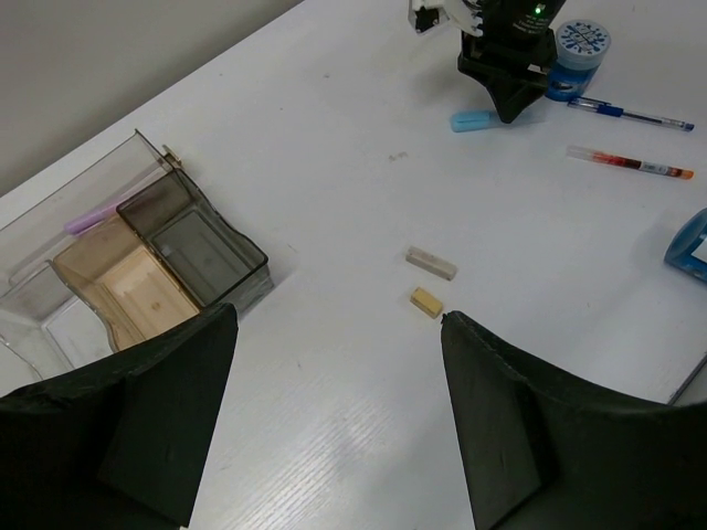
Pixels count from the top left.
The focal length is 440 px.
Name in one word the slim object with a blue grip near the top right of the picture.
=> Pen
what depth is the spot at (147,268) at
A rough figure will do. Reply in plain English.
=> The spot at (147,268) has a depth from the camera of 50cm.
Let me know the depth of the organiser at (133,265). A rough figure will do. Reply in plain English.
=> The organiser at (133,265) has a depth from the camera of 50cm.
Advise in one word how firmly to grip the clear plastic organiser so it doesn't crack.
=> Gently
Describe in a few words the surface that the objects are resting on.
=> A scuffed white tabletop
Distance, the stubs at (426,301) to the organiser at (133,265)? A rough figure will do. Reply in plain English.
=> The 3D distance between the stubs at (426,301) and the organiser at (133,265) comes to 34cm.
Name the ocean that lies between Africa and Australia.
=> The Indian Ocean
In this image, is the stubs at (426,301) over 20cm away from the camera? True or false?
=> true
